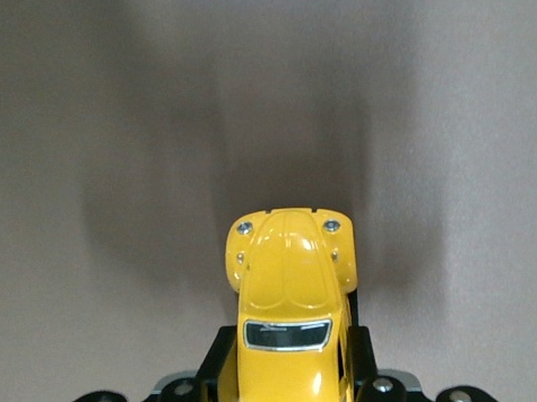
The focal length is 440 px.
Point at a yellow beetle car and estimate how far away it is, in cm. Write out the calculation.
Position in the image: (289, 256)
Edges: (237, 338), (347, 328)
Size in pixels = sqrt((347 - 237)^2 + (338 - 328)^2) = 110 px
Actual size: about 3.5 cm
Depth = focal length * actual size / size in pixels = 440 * 3.5 / 110 = 14.0 cm
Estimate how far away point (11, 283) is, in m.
0.177
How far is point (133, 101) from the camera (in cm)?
16.5
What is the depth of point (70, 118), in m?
0.167
